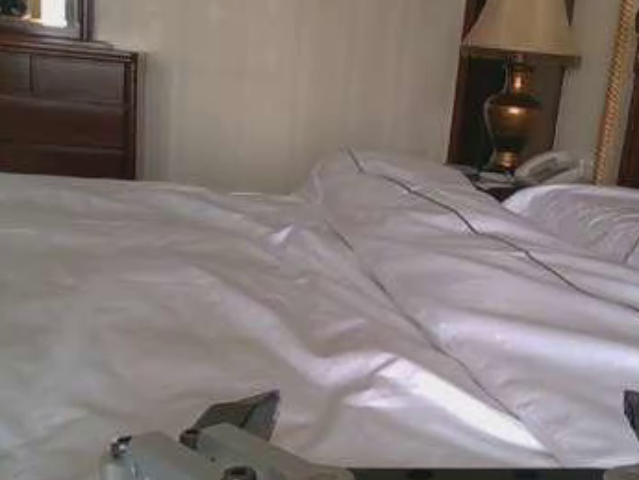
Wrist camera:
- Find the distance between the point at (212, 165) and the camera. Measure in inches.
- around 146.0 in
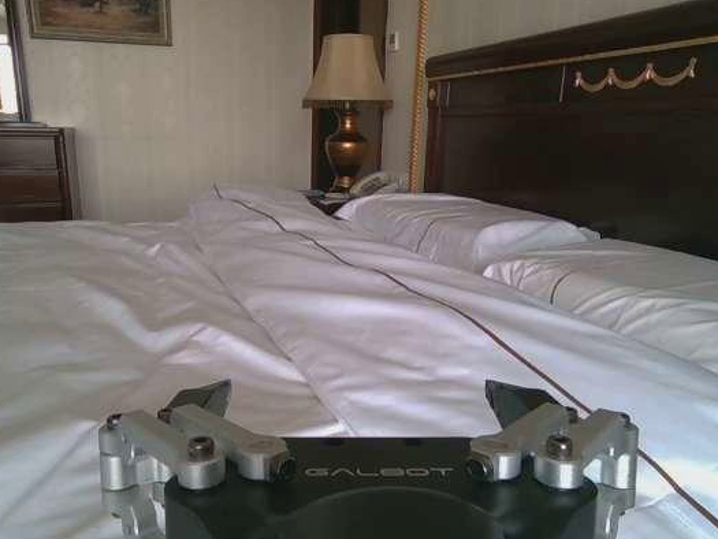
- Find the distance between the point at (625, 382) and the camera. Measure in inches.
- around 19.2 in
